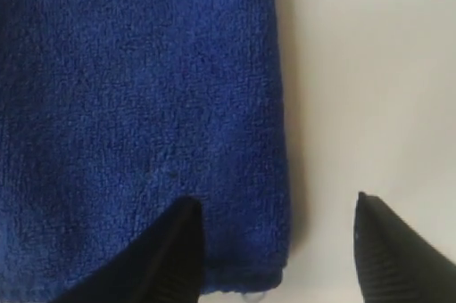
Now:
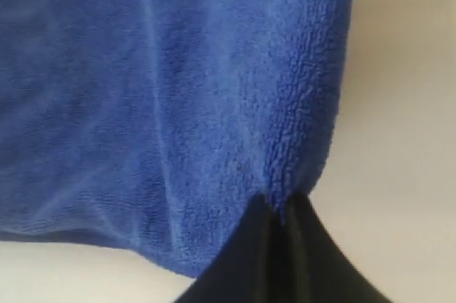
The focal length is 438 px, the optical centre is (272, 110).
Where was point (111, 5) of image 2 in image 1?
out of view
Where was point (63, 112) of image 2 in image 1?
out of view
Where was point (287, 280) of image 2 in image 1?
on the gripper
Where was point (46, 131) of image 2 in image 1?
out of view
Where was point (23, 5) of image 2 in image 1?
out of view
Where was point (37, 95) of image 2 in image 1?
out of view
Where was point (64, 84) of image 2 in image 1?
out of view
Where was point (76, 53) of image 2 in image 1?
out of view
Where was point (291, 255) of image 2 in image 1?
on the gripper
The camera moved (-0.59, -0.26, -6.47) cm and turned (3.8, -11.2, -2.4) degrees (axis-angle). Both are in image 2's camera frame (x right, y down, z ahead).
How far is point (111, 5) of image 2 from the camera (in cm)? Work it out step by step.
Match in image 1: out of view, so can't triangulate
Depth ≈ 24.0 cm
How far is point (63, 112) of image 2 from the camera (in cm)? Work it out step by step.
Match in image 1: out of view, so can't triangulate
Depth ≈ 24.0 cm
